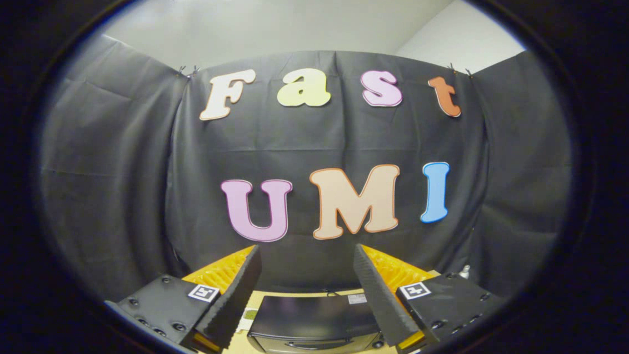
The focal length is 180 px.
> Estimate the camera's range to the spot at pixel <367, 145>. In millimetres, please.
The depth is 689 mm.
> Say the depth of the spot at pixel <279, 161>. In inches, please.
26.6 in from the camera.
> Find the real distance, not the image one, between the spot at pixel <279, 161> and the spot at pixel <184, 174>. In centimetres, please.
The distance is about 45.8 cm.
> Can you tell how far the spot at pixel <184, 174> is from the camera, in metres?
Somewhere near 0.674 m.
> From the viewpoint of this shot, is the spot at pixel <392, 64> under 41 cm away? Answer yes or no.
no
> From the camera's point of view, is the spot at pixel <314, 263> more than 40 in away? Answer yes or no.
no
